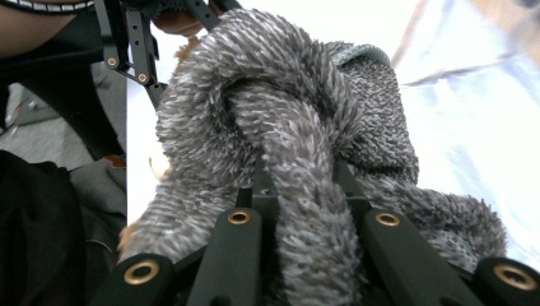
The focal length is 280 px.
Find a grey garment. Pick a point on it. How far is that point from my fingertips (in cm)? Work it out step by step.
Where the fingertips would meet: pixel (291, 169), depth ≈ 11.2 cm
Grey garment: pixel (261, 97), depth ≈ 8.7 cm
Ahead = object depth - fingertip depth = 8.7 - 11.2 = -2.5 cm
Right of the fingertips ≈ -1.1 cm
Down from the fingertips ≈ -2.4 cm
Straight-line distance = √(ahead² + right² + down²) = √((-2.5)² + (-1.1)² + (-2.4)²) = 3.6 cm
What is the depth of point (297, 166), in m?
0.078
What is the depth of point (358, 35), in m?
0.386
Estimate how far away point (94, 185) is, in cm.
38.3
